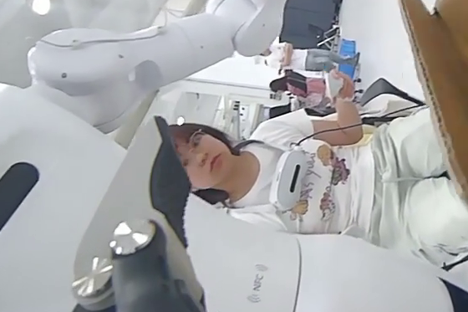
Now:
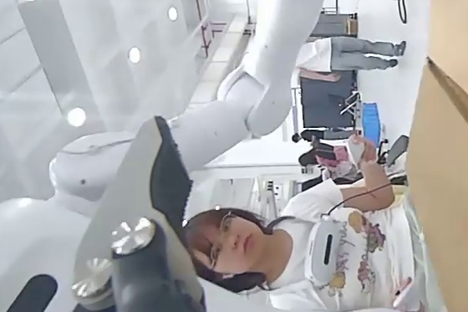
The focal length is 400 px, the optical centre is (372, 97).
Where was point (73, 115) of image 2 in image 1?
[38, 2]
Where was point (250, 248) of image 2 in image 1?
[217, 166]
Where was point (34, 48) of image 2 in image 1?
out of view
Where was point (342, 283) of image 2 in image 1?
[304, 209]
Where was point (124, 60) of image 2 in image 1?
out of view
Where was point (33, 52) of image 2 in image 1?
out of view
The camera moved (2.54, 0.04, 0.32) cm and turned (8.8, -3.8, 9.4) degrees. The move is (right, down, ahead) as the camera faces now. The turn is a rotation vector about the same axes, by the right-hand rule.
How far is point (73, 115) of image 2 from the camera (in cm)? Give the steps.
Match in image 1: (38, 2)
Lens distortion: too large to triangulate
Depth by eye ≈ 467.8 cm
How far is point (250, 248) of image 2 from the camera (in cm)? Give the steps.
Match in image 1: (217, 166)
Lens distortion: small
Without the rotation = (217, 166) rotated by (-8.8, 3.8, -9.4) degrees = (259, 252)
Disparity in x = 259 - 250 = 9 px, too small to triangulate
Depth by eye ≈ 108.1 cm
